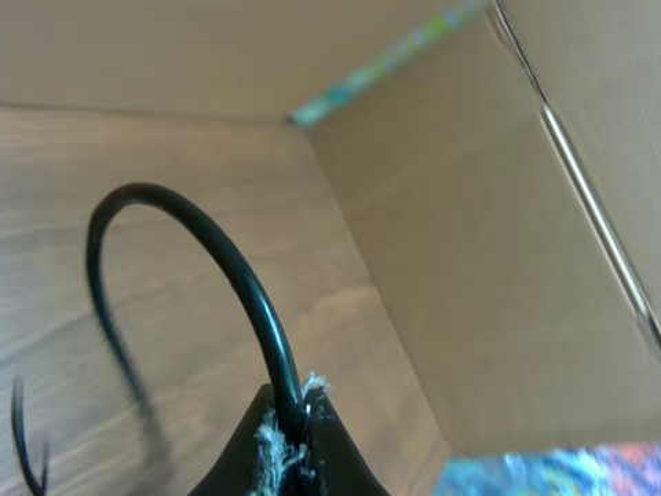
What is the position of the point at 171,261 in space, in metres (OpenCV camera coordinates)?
(-0.217, 0.018, 0.596)

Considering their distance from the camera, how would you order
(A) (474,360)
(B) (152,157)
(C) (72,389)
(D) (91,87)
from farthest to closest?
(A) (474,360) → (B) (152,157) → (D) (91,87) → (C) (72,389)

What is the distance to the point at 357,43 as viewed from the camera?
787mm

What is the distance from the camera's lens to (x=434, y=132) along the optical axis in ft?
2.937

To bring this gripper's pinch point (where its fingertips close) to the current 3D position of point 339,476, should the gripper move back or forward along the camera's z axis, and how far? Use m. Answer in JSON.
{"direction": "back", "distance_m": 0.036}

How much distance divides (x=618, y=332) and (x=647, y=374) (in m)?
0.082

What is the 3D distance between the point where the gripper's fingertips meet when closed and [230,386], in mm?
540

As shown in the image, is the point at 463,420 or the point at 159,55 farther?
the point at 463,420

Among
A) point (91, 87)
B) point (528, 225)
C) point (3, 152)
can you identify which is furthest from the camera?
point (528, 225)

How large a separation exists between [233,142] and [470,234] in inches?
19.31

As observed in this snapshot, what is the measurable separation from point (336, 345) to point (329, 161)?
42.2 centimetres

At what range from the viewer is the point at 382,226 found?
3.240 ft

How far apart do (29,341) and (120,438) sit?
13.8cm

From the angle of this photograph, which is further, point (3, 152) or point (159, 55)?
point (159, 55)

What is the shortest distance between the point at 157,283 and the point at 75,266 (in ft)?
0.346

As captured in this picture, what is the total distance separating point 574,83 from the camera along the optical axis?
2.509ft

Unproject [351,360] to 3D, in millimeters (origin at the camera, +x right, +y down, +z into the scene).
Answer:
(38, 210, 840)

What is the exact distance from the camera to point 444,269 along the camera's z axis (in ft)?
3.084

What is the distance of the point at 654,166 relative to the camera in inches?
29.07

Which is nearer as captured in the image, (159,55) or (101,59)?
(101,59)

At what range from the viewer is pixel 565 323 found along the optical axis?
849 millimetres

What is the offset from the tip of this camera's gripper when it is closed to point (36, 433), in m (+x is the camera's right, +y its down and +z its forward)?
(-0.268, 0.140, 0.302)

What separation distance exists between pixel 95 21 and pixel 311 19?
31.0 cm

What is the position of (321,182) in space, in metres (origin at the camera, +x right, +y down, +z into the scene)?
(-0.022, -0.146, 1.006)

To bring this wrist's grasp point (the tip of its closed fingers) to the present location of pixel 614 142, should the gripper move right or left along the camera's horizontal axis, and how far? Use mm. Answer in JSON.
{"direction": "right", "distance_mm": 468}

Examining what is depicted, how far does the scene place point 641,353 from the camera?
80.2cm

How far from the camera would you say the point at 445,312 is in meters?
0.956
